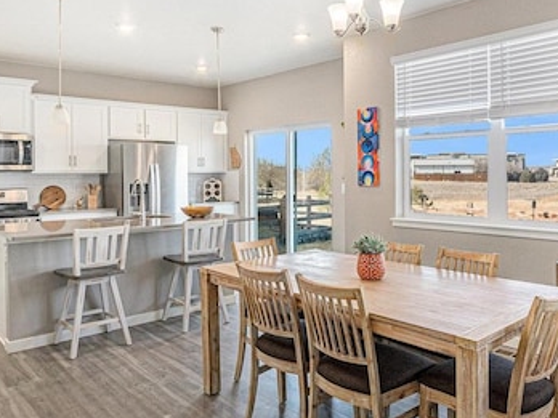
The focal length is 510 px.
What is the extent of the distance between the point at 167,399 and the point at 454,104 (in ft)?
10.1

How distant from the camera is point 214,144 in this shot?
7589mm

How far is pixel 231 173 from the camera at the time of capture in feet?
25.2

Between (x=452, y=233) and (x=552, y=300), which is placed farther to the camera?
(x=452, y=233)

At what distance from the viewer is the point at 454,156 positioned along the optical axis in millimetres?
4244

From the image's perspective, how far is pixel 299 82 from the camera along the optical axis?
6.45 metres

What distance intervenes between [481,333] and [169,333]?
10.1 ft

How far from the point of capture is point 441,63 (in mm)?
4218

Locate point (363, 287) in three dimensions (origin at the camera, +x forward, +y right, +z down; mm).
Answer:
(2614, 434, 398)

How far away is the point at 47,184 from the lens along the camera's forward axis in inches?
254

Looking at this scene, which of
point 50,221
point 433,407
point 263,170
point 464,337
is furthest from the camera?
point 263,170

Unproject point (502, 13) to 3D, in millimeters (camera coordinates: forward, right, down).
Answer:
(3758, 1698, -1484)

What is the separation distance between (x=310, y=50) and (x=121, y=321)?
11.3ft

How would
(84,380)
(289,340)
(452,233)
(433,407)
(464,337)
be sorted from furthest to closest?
(452,233)
(84,380)
(289,340)
(433,407)
(464,337)

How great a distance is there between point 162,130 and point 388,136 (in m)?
3.55

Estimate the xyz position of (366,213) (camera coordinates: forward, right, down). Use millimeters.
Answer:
(4883, 846, 41)

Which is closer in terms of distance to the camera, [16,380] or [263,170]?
[16,380]

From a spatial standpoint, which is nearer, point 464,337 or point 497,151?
point 464,337

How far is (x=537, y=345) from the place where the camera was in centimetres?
190

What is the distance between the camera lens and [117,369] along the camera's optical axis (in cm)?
362

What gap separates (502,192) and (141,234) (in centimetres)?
311

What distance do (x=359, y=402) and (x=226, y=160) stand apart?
19.2 ft

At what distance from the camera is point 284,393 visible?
305cm
